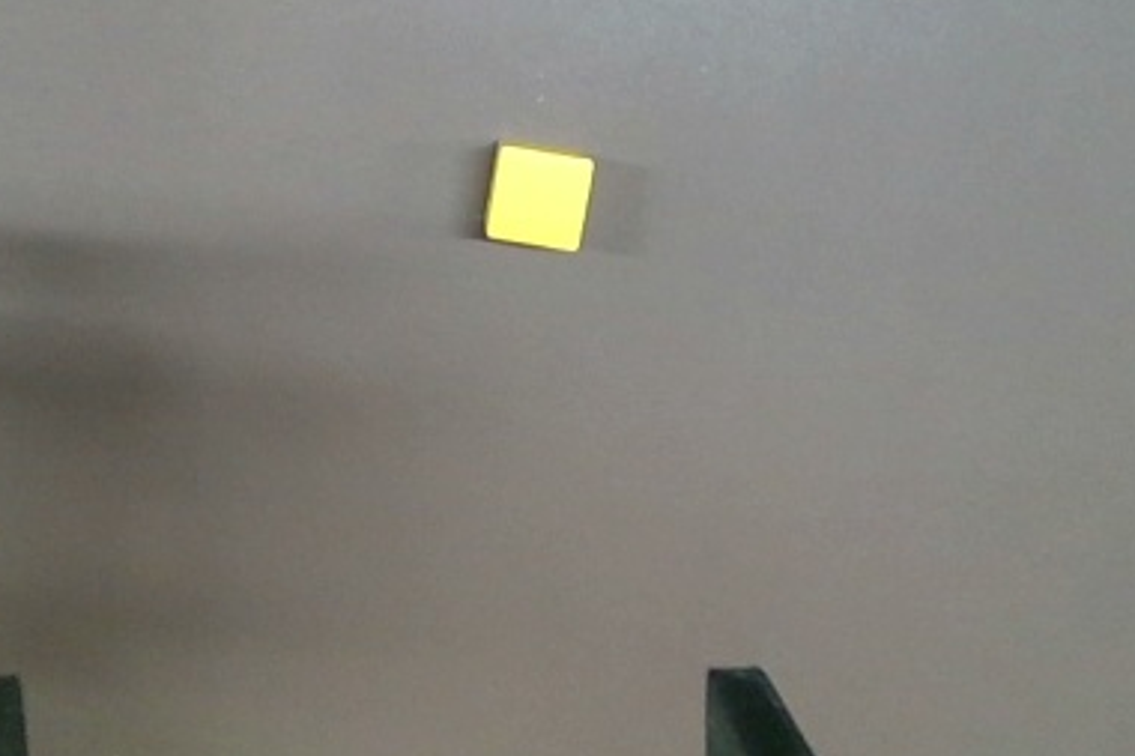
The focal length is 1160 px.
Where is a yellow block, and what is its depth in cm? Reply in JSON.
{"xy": [539, 189], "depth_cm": 61.4}
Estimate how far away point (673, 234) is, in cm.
66.3
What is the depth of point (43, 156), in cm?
66.6
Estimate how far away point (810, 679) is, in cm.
70.8
